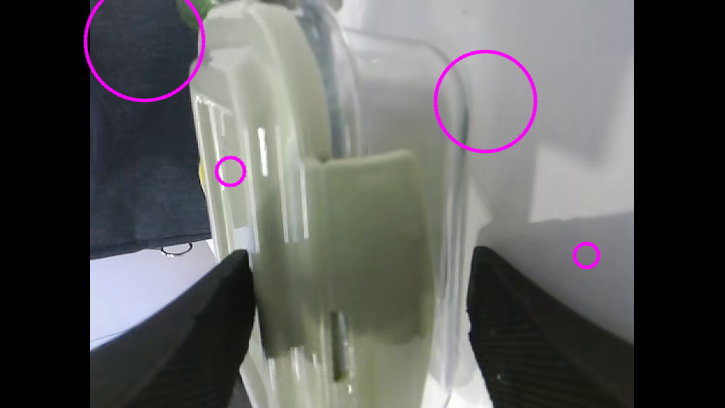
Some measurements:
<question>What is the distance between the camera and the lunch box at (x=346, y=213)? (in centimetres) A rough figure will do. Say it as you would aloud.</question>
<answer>Eight centimetres</answer>
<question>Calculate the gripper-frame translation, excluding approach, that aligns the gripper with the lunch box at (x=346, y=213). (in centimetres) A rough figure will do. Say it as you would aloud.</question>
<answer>Left by zero centimetres, then up by three centimetres</answer>
